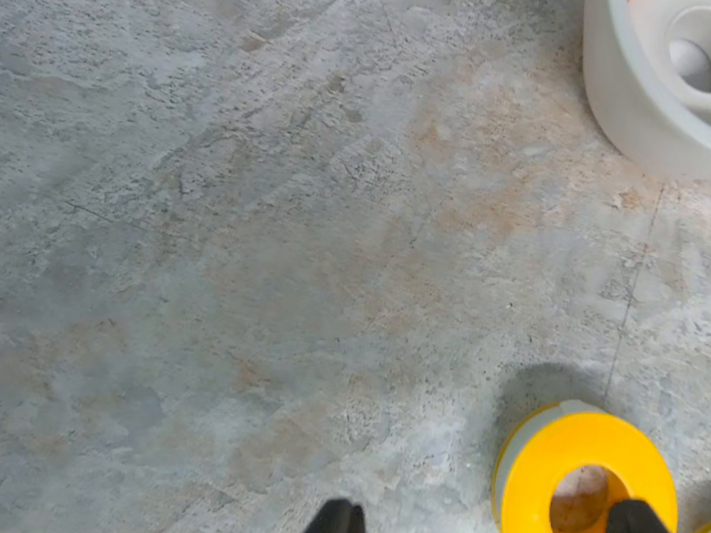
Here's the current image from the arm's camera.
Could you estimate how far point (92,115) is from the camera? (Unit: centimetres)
approx. 22 cm
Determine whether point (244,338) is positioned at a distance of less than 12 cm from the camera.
no
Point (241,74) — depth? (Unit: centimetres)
approx. 21 cm
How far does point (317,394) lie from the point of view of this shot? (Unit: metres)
approx. 0.21 m
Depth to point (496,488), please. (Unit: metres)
approx. 0.19 m
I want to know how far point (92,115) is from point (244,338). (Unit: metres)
approx. 0.09 m
